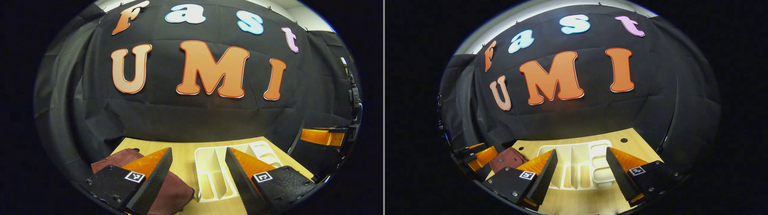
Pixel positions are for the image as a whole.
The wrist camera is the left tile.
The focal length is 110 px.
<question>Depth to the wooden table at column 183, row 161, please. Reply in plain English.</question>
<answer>418 mm or so.</answer>
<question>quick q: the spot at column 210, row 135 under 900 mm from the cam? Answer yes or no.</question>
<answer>Yes</answer>
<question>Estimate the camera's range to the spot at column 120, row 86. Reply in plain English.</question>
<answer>Close to 443 mm.</answer>
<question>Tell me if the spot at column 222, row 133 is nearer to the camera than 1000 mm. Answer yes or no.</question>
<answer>Yes</answer>
